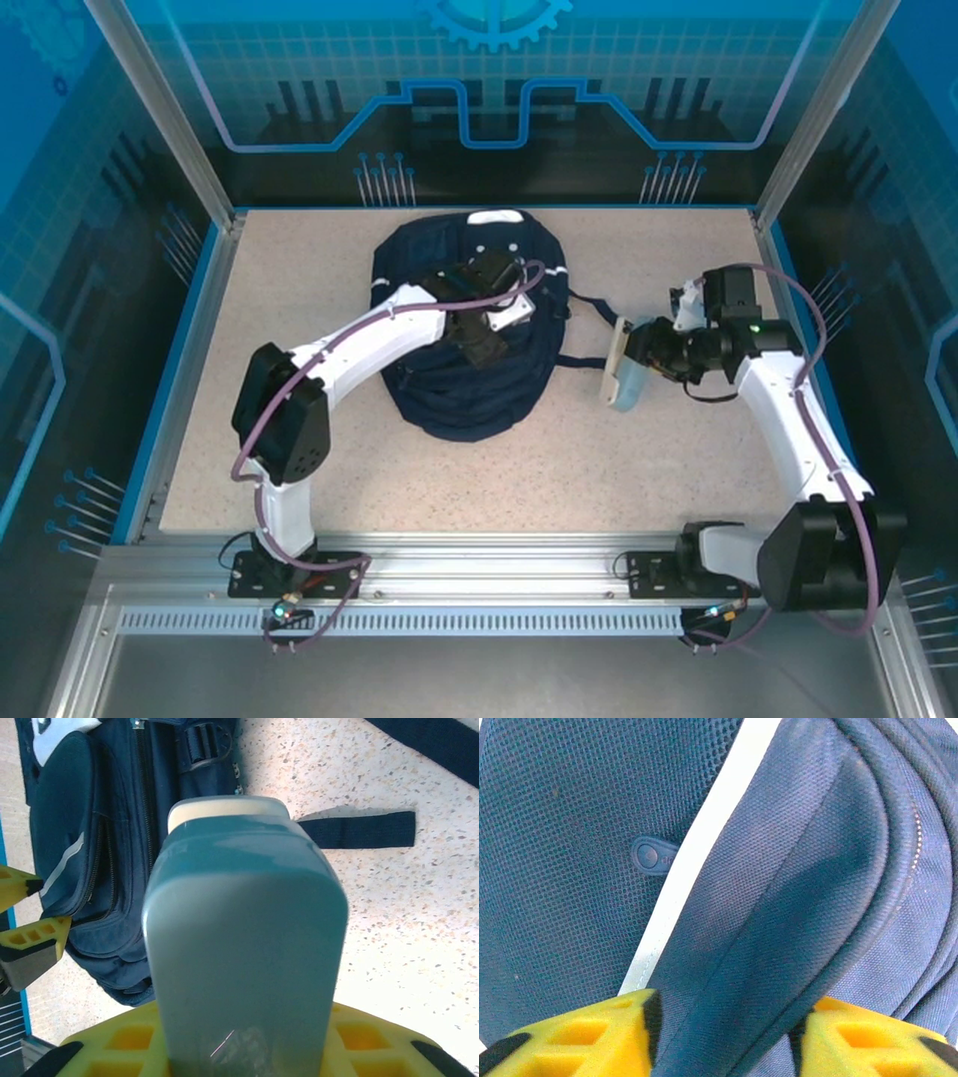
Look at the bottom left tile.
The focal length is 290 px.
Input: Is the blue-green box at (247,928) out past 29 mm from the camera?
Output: yes
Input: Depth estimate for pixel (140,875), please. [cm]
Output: around 23.7 cm
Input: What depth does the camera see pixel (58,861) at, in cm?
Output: around 27.1 cm
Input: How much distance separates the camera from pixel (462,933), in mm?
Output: around 194 mm
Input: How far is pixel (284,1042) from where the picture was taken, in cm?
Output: around 6.0 cm
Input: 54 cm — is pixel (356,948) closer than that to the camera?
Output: yes
